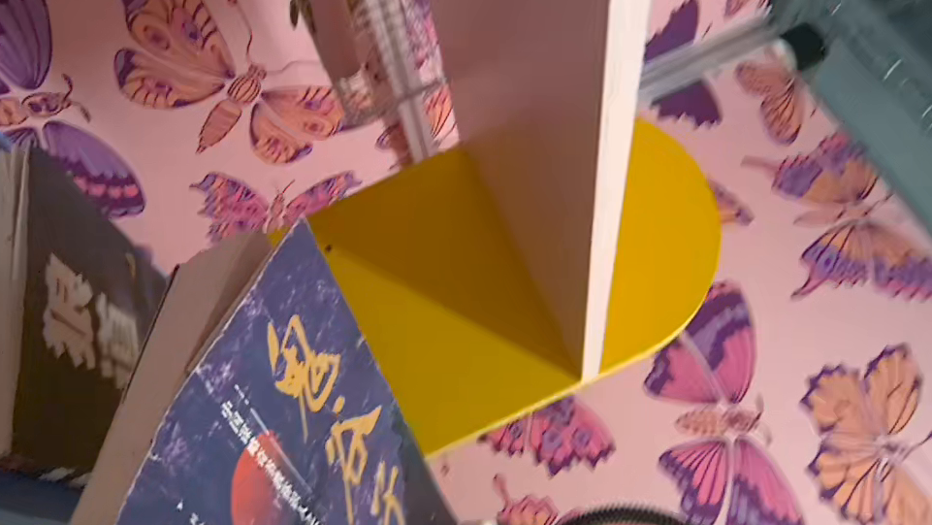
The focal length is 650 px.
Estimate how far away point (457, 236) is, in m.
0.488
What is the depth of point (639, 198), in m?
0.463
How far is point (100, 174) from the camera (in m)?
0.703
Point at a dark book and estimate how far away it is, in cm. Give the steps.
Position in the image: (65, 282)
Edges: (64, 171), (73, 484)
Size in pixels = sqrt((73 - 64)**2 + (484 - 171)**2) = 313 px
Real size ~ 14.9 cm
Distance from the camera = focal length * real size / size in pixels = 650 * 14.9 / 313 = 30.9 cm
